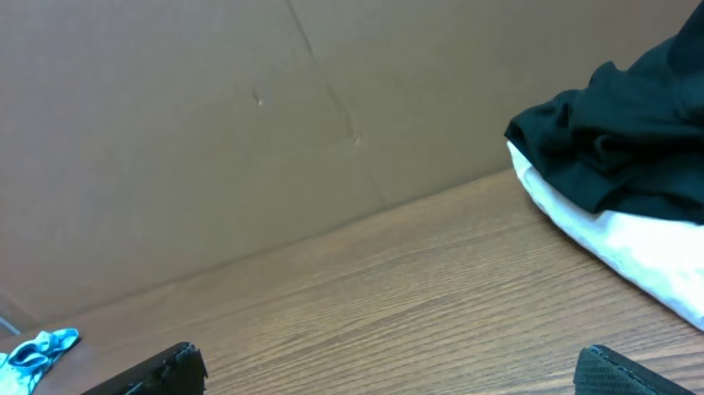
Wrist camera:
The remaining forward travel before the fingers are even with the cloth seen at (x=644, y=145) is 0.211 m.
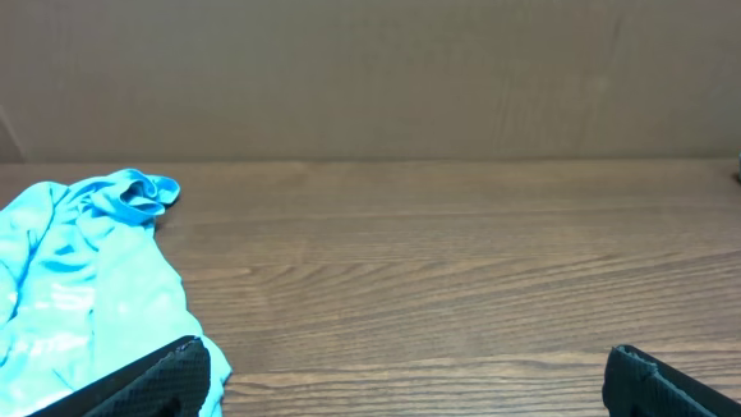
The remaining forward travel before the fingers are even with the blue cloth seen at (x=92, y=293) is 0.201 m.
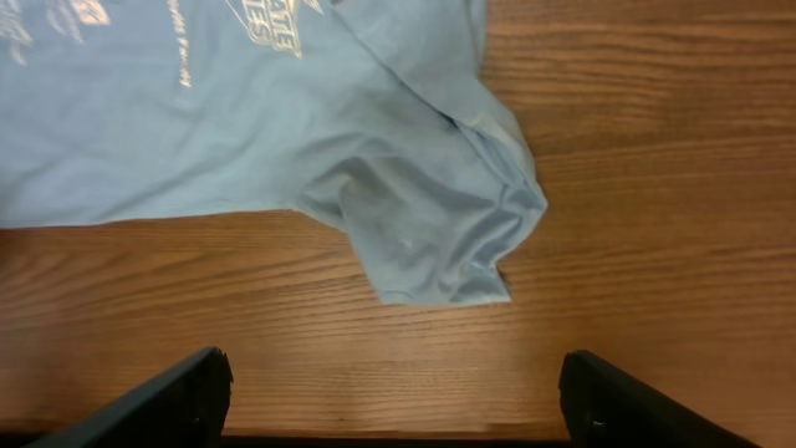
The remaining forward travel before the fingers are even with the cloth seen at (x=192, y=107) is 0.232 m.
